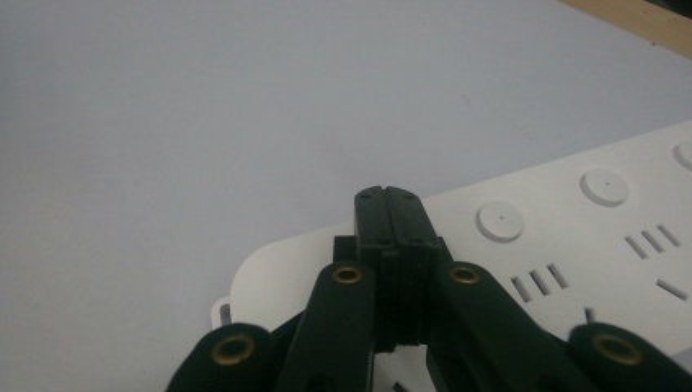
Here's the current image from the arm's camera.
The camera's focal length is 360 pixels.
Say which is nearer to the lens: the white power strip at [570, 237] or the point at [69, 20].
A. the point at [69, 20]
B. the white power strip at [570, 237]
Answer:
B.
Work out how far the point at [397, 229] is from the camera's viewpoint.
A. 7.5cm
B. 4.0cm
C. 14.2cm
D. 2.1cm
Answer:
A.
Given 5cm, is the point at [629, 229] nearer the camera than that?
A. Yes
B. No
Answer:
B.
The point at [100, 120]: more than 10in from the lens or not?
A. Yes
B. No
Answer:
B.
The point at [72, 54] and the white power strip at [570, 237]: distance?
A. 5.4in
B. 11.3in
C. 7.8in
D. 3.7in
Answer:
B.
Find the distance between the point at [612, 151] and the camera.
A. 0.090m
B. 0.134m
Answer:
B.
